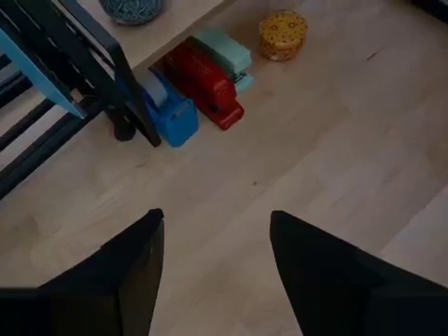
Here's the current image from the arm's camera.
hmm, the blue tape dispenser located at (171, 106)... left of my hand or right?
left
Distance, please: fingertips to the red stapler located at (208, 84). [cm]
roughly 27.8 cm
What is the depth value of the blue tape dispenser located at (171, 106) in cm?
roughly 35.9 cm
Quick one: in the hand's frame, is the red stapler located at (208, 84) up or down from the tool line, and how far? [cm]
2.9 cm up
